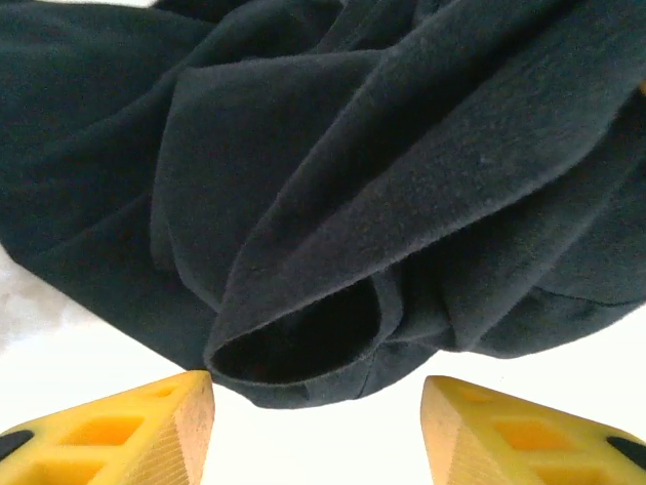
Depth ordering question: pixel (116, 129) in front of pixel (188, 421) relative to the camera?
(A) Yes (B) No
B
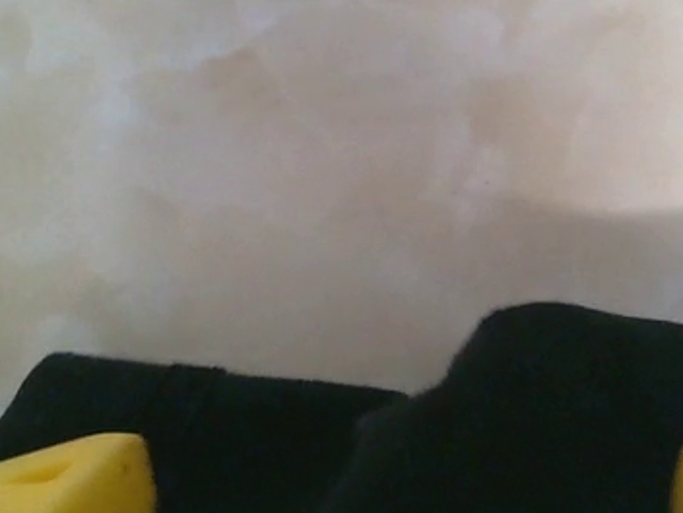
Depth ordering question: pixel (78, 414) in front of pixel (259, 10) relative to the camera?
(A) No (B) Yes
B
